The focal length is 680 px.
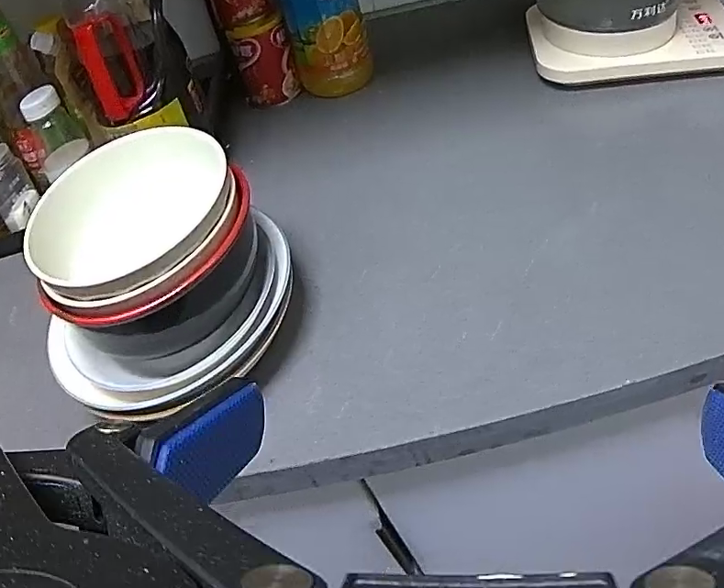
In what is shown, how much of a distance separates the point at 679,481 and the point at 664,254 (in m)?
0.177

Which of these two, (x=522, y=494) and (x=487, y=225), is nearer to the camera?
(x=522, y=494)

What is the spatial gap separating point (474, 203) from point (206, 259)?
226 millimetres

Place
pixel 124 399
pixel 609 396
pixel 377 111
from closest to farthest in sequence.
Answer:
pixel 609 396 → pixel 124 399 → pixel 377 111

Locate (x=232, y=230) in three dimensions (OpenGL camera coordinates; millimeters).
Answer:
(-81, 38, -418)

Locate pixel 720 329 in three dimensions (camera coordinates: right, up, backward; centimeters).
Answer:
(22.3, -2.7, -38.8)

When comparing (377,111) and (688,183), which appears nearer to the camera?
(688,183)

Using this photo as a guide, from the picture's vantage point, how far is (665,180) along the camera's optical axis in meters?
0.487

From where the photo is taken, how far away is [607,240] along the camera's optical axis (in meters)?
0.464

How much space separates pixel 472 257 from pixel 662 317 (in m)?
0.144

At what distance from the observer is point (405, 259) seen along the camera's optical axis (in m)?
0.505

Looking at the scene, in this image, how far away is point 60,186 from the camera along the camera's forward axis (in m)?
0.463

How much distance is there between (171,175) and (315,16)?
24.7cm

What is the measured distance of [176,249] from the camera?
0.385 m

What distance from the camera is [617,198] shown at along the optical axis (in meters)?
0.489

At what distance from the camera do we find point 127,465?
0.082 metres

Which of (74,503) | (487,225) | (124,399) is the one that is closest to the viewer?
(74,503)

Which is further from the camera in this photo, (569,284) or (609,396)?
(569,284)

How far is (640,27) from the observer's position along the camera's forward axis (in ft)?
1.725

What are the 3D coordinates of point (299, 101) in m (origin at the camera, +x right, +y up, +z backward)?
(-0.069, 0.199, -0.695)

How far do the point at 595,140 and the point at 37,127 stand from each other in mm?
509

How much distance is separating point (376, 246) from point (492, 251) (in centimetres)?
9.0

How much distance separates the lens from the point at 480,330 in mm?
443
